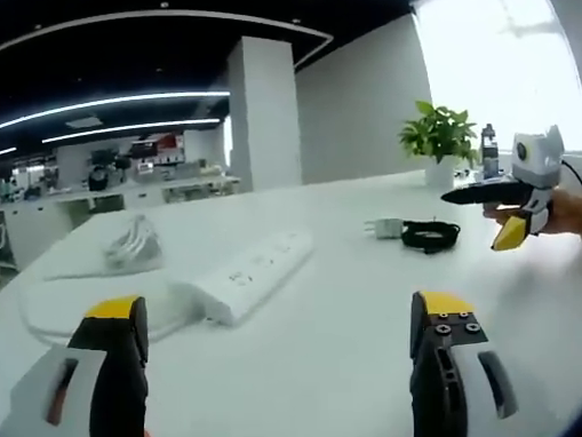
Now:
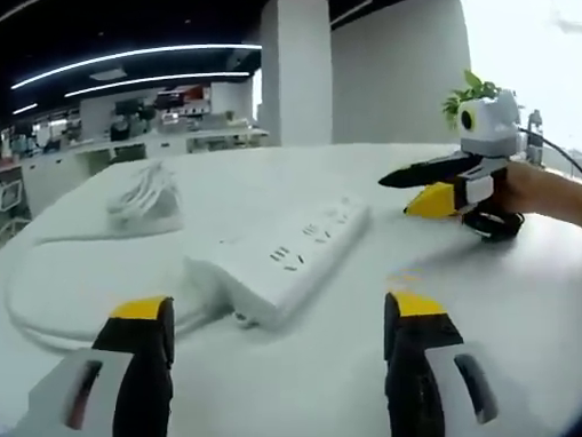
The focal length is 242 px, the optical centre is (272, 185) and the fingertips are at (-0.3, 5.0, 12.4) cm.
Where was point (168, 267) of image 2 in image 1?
[155, 292]
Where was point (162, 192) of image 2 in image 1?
[148, 239]
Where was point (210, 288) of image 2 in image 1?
[187, 302]
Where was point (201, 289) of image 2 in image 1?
[182, 304]
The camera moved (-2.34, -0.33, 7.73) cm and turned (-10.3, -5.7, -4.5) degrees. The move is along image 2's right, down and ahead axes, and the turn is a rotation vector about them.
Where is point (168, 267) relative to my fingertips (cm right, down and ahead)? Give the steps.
In image 1: (155, 292)
Lens distortion: too large to triangulate
Depth ≈ 19.8 cm
Right of the camera ≈ -9.5 cm
Down from the camera ≈ 7.5 cm
From the fingertips = (right, down, depth) - fingertips = (-9.5, 7.5, 19.8) - (-0.3, 5.0, 12.4) = (-9.2, 2.5, 7.4) cm
Between the fingers? no
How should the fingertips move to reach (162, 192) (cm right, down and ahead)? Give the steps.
In image 1: (148, 239)
Lens distortion: too large to triangulate
Depth ≈ 29.9 cm
Right of the camera ≈ -14.6 cm
Down from the camera ≈ 1.0 cm
From the fingertips = (right, down, depth) - fingertips = (-14.6, 1.0, 29.9) - (-0.3, 5.0, 12.4) = (-14.3, -4.0, 17.5) cm
Between the fingers? no
